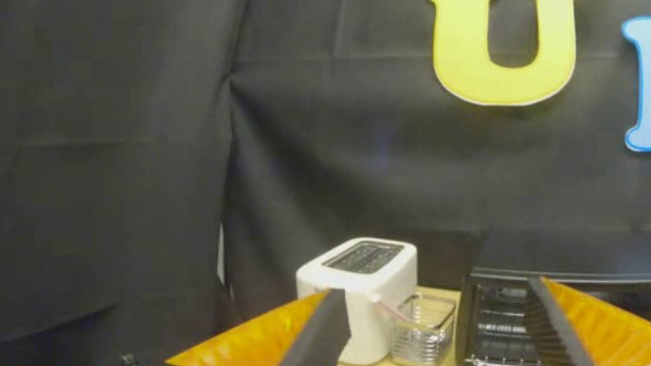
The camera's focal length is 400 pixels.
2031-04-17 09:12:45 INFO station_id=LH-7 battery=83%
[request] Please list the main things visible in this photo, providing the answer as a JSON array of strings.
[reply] ["white toaster", "small wire basket", "black appliance with metal racks", "yellow U-shaped decoration", "blue letter-like decoration", "black cloth backdrop", "orange and black gripper fingers"]
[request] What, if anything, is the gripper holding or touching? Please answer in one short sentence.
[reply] The gripper does not appear to be holding or touching anything.
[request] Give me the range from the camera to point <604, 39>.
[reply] 58.4 centimetres
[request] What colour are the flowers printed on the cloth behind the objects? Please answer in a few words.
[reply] There are no flowers; the cloth is plain black.
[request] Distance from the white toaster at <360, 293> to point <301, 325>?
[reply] 40.2 centimetres
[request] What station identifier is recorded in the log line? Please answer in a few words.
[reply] LH-7
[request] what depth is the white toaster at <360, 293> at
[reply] 51.1 centimetres
